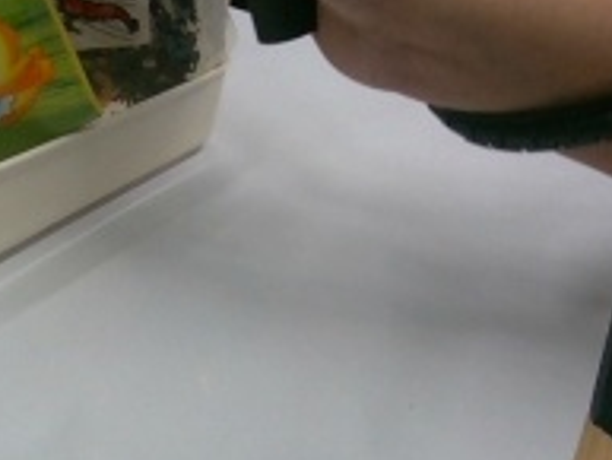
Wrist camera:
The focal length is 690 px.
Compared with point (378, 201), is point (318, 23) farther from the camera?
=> No.
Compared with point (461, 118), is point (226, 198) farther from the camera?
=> Yes.
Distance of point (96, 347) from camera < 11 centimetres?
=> No.
